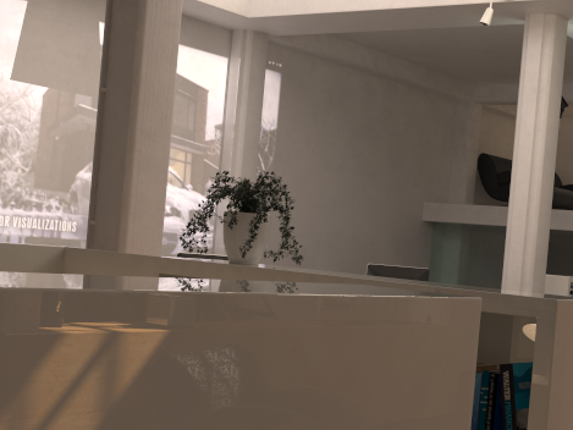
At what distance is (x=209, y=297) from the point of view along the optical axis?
2752 millimetres

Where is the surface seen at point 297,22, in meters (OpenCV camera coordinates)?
(0.16, -2.60, 14.84)

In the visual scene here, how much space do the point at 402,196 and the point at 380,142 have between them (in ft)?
3.95

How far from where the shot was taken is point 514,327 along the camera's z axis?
4.92 meters

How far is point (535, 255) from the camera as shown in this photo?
12658 millimetres

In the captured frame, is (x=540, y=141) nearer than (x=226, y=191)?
No

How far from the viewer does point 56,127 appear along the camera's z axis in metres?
13.6

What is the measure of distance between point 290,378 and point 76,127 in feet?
37.0

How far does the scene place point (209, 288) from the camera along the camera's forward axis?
2900mm

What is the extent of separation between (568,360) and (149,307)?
240cm

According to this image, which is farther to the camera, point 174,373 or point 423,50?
point 423,50

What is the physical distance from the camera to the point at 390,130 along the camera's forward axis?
62.8 feet

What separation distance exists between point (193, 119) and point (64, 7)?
2.55m

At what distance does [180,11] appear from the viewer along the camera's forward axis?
804 centimetres

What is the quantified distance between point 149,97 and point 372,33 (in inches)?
369

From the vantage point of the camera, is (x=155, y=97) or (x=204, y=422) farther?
(x=155, y=97)

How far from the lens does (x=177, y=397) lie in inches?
106

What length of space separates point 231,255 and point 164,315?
310 cm

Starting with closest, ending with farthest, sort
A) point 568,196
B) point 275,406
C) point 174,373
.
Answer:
point 174,373
point 275,406
point 568,196

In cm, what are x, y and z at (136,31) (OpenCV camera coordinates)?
(-104, -128, 779)

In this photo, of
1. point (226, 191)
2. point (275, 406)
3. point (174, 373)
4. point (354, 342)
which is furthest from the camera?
point (226, 191)

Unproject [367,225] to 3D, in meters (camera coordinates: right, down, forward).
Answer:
(1.40, 0.18, 18.76)

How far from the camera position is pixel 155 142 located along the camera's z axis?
7.92 m
